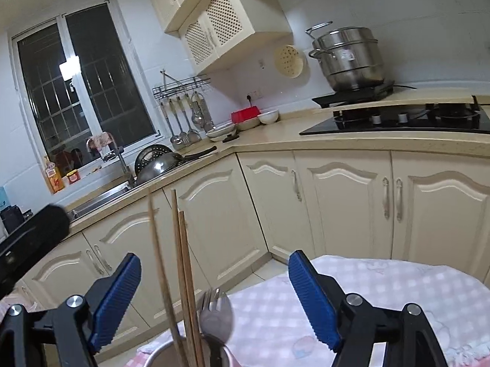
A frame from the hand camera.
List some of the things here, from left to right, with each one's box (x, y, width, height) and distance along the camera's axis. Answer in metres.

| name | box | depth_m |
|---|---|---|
| metal spoon | [160, 101, 25, 49] | 1.611 |
| metal spoon | [177, 97, 24, 46] | 1.667 |
| metal spoon | [185, 94, 20, 36] | 1.660 |
| white bowl | [206, 122, 29, 18] | 1.556 |
| red box | [231, 106, 30, 18] | 1.637 |
| white bowl | [236, 117, 24, 14] | 1.600 |
| white bowl | [258, 110, 21, 14] | 1.516 |
| yellow strainer | [274, 45, 31, 33] | 1.196 |

